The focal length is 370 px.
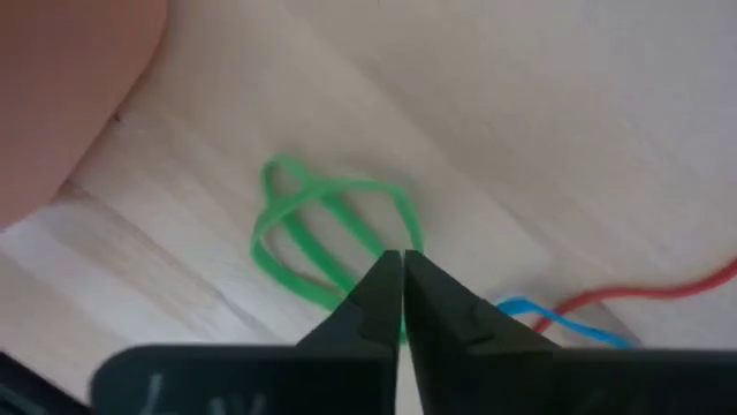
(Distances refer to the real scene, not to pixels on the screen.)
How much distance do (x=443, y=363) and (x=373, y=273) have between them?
0.082 feet

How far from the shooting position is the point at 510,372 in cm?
4.9

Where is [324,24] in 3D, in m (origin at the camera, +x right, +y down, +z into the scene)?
(-0.012, -0.052, 0.107)

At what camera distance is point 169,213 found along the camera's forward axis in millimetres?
131

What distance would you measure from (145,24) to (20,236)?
0.10m

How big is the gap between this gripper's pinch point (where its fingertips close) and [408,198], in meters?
0.03

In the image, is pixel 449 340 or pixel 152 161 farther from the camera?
pixel 152 161

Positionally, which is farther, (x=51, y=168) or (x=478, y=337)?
(x=51, y=168)

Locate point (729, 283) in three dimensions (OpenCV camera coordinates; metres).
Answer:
(0.122, 0.026, 0.125)

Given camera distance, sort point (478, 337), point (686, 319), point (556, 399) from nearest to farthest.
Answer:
point (556, 399), point (478, 337), point (686, 319)

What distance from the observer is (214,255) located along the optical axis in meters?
0.14

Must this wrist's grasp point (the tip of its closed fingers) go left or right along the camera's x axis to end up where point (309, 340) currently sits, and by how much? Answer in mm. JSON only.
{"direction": "left", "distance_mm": 20}

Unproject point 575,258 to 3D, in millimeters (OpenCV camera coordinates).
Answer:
(70, 18, 125)

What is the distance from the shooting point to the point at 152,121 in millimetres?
120

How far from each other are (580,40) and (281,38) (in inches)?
3.37

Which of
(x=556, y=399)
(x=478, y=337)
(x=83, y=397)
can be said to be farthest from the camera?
(x=83, y=397)

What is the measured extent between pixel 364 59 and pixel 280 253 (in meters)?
0.07

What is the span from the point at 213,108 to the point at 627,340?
0.16 metres

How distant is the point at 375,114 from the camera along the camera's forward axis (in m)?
0.12

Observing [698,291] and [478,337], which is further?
[698,291]

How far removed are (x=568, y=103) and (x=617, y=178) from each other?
2.9 cm

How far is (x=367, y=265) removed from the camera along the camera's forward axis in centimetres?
13.2

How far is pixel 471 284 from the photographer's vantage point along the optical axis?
0.13m

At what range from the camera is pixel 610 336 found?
0.13m

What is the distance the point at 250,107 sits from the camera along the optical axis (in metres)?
0.12

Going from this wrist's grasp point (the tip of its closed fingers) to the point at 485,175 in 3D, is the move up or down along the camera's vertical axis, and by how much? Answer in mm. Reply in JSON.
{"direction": "up", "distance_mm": 28}

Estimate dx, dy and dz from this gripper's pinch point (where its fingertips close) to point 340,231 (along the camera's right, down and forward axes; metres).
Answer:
(-0.020, -0.010, 0.019)
